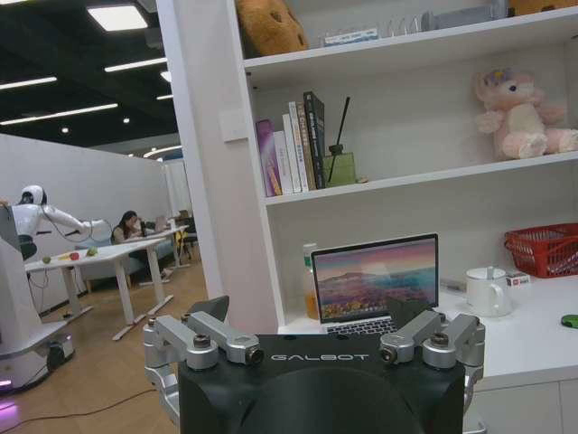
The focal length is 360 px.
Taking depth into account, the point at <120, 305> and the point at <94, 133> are 11.0 feet apart.
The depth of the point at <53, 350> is 8.7 feet.
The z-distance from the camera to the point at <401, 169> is 3.7 feet.
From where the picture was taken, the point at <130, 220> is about 17.4 feet away.
